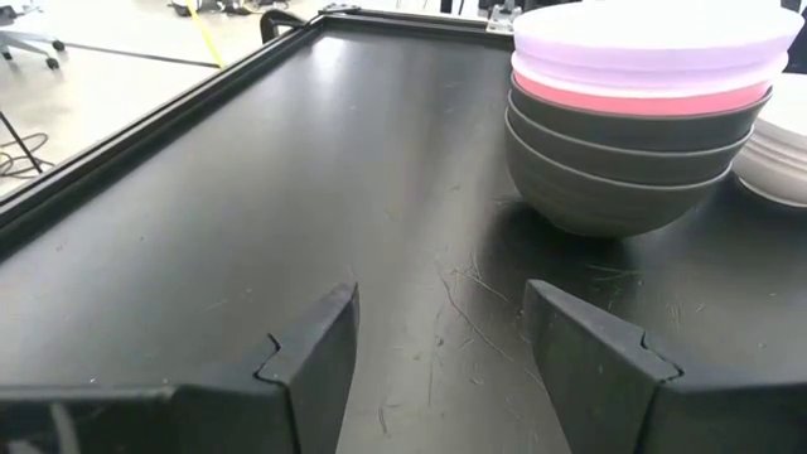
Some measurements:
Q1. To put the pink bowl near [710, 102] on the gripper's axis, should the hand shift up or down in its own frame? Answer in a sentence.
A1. It's up.

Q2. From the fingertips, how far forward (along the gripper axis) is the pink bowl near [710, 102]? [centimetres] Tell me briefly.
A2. Roughly 12.6 cm.

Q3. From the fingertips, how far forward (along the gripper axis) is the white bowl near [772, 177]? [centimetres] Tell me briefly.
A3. Roughly 22.5 cm.

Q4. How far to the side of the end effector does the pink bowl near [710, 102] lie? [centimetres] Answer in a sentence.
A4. It's 14.9 cm to the right.

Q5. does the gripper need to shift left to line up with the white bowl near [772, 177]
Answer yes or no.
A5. no

